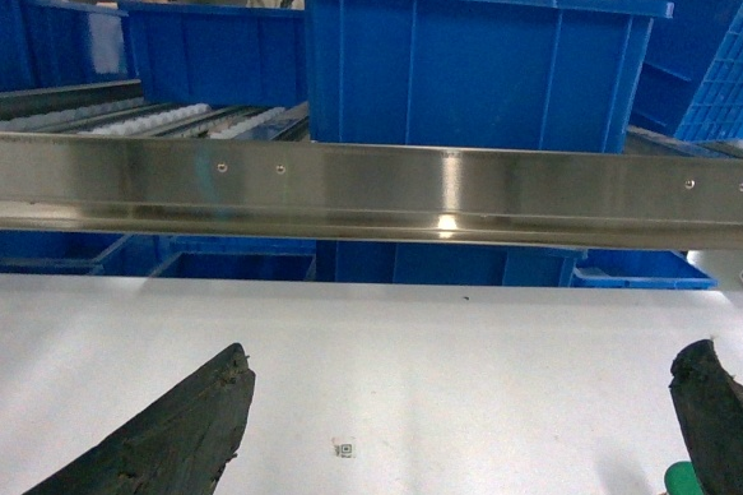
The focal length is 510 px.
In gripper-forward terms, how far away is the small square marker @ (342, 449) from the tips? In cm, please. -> 18.7 cm from the fingertips.
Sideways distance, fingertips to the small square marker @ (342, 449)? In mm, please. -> For the small square marker @ (342, 449): 69 mm to the left.
